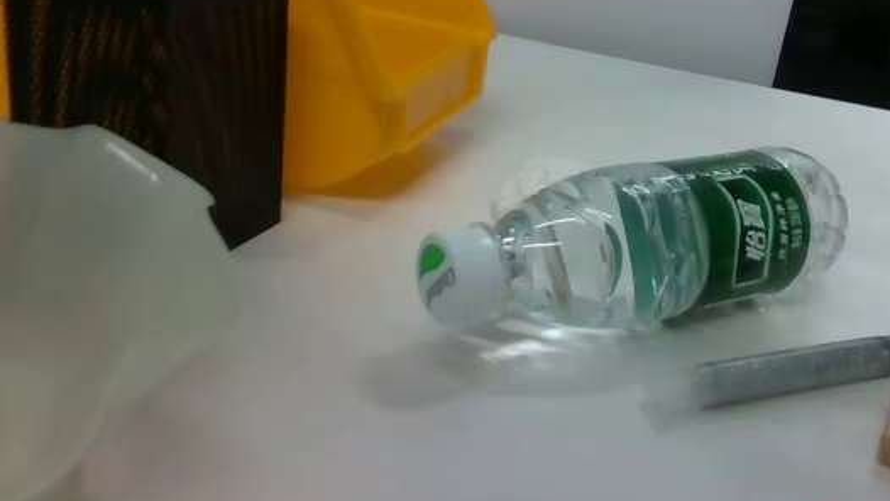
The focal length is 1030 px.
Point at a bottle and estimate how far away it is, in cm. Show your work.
Position in the image: (630, 246)
Edge pixels: (623, 167), (642, 326)
Apparent size = sqrt((642 - 623)^2 + (326 - 167)^2) = 160 px
Actual size ≈ 5.8 cm
Distance from the camera = focal length * actual size / apparent size = 1030 * 5.8 / 160 = 37.3 cm
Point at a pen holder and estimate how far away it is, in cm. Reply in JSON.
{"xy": [148, 38], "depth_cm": 34.2}
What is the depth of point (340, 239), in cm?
42.7
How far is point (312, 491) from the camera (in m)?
0.284
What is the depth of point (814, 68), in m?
2.077
